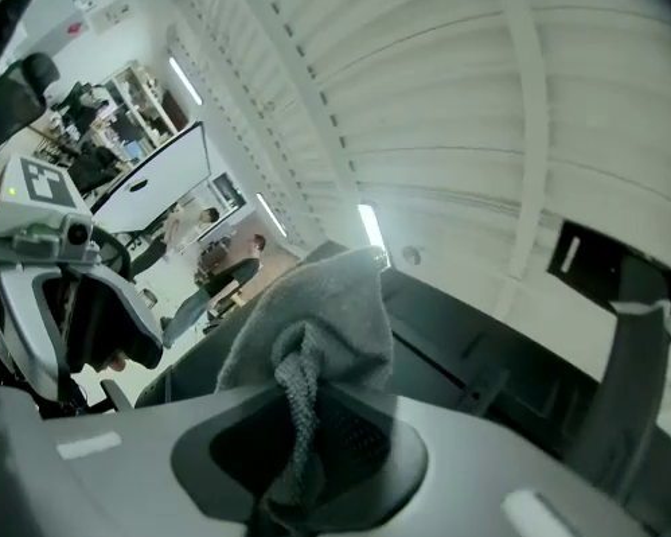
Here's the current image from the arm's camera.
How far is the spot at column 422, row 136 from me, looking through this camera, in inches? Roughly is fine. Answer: 51
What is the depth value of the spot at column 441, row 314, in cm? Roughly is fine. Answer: 30
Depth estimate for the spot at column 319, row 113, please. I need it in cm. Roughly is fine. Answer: 170
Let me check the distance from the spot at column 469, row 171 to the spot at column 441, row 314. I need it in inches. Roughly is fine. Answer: 55
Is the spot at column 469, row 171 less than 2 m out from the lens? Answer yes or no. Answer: Yes.
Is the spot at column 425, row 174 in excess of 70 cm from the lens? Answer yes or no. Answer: Yes.
